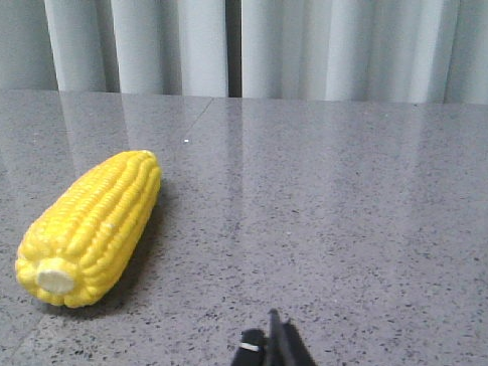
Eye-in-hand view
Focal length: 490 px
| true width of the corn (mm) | 53 |
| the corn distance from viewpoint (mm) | 234 |
